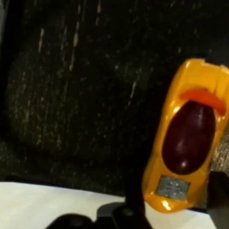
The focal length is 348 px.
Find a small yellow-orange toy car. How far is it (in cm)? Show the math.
Position in the image: (188, 137)
Opposite edges: (165, 212), (212, 64)
Size in pixels = √((212 - 165)² + (212 - 64)²) = 155 px
Physical size ≈ 6.6 cm
Distance from the camera = focal length · physical size / size in pixels = 348 · 6.6 / 155 = 14.8 cm
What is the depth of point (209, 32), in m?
0.158
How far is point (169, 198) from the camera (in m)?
0.151
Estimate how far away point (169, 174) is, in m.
0.148
